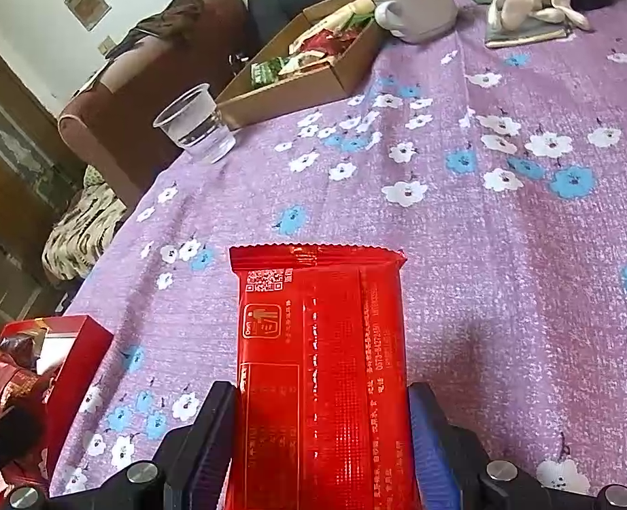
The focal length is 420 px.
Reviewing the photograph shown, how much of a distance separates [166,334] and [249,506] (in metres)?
0.203

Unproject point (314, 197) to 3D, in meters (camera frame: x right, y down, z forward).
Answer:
(0.001, -0.040, 0.291)

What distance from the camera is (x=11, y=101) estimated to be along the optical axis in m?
2.468

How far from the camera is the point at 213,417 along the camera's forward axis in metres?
0.097

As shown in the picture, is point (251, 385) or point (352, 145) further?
point (352, 145)

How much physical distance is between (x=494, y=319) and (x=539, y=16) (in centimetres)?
29.8

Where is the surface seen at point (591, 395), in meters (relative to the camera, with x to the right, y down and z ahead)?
(0.100, 0.049, 0.119)

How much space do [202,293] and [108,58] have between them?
1.420 m

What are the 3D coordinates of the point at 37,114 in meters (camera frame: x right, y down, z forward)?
(-2.169, -1.145, 2.655)

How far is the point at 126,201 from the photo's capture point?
141.5 cm

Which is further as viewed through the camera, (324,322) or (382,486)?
(324,322)

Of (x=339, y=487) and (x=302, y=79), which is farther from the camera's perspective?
(x=302, y=79)

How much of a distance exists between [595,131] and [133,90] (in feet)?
4.564

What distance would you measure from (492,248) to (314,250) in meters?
0.090

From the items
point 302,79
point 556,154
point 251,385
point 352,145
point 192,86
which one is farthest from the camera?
point 192,86

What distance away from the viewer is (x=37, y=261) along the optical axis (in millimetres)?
2658

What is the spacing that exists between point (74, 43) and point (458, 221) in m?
2.922

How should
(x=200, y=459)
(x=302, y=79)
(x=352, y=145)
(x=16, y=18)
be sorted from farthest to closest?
(x=16, y=18) > (x=302, y=79) > (x=352, y=145) > (x=200, y=459)

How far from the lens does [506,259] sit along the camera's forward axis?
176mm

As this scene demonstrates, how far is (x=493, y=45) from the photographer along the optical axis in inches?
12.34

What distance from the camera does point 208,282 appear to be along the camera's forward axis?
0.295 meters

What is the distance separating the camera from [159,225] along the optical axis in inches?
15.70

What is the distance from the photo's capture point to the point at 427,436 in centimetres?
9.0
